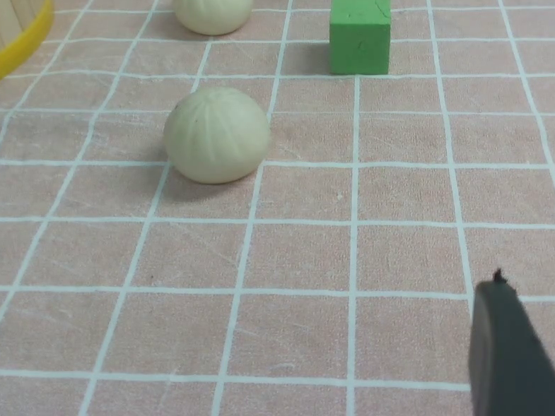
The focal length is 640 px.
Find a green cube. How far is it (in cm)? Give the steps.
Position in the image: (361, 12)
Endpoints: (329, 34), (390, 34)
Size in pixels = 390 - 329 = 61 px
Actual size ~ 3.6 cm
Depth = focal length * actual size / size in pixels = 640 * 3.6 / 61 = 37.8 cm
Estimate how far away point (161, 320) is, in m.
0.27
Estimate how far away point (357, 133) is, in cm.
35.7
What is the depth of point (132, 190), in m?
0.33
